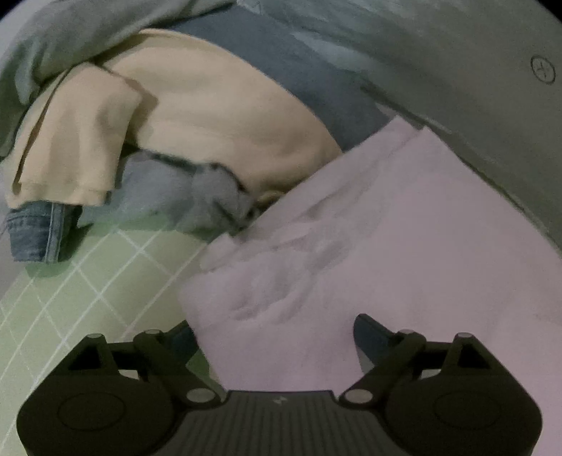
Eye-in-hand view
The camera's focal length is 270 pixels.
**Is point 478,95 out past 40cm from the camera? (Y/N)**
N

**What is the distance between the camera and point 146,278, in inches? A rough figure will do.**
6in

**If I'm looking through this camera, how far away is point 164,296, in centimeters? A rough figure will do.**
15cm

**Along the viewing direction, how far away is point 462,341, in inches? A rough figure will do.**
3in

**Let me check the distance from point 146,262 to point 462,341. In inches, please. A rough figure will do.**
7in

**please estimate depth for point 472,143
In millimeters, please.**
216mm

